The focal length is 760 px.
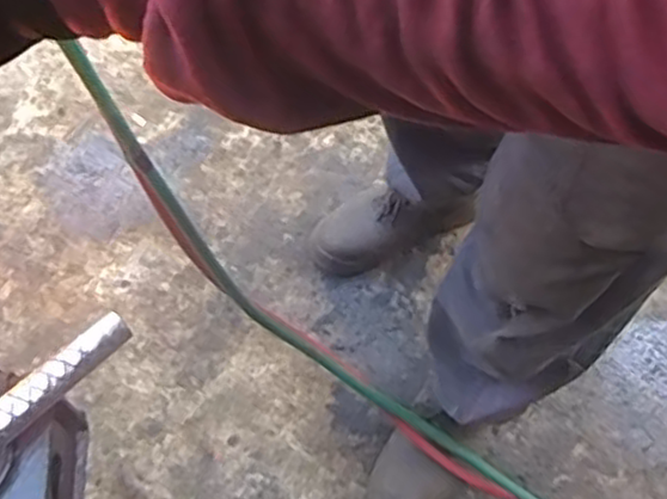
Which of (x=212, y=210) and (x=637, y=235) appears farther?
(x=212, y=210)

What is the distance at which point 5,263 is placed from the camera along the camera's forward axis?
122.0 cm

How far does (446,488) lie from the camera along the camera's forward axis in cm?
104.6

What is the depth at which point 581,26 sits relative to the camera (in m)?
0.19

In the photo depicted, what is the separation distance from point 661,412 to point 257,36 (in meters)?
1.07

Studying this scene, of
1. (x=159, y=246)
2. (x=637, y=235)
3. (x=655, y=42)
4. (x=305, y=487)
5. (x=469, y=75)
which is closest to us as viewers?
(x=655, y=42)

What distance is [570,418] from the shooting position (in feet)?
3.69

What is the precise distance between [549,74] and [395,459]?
0.89 meters

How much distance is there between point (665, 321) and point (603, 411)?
0.18 metres

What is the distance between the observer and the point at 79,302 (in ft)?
3.92

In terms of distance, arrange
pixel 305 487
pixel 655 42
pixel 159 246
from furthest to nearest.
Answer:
pixel 159 246 > pixel 305 487 > pixel 655 42

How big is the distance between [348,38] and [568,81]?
0.06m

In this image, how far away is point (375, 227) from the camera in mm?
1154

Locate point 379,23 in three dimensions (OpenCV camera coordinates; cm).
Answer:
(1.3, -6.5, 21.4)

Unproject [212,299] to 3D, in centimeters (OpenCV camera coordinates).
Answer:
(-18.6, 7.4, 119.3)

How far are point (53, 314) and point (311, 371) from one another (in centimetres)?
40.3

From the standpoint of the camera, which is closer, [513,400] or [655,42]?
[655,42]

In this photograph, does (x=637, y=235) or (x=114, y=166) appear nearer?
(x=637, y=235)

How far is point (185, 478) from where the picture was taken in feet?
3.57

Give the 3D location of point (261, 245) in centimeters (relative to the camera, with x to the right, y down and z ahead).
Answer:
(-11.5, -0.9, 123.0)

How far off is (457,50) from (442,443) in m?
0.90

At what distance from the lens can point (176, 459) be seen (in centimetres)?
109.8

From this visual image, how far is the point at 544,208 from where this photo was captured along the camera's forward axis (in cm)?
55.1
